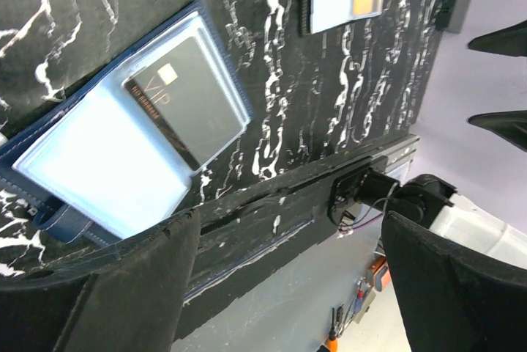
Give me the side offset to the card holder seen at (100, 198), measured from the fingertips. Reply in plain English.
For the card holder seen at (100, 198): 11.4 centimetres to the left.
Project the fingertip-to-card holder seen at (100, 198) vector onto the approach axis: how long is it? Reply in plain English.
Looks like 3.0 centimetres.
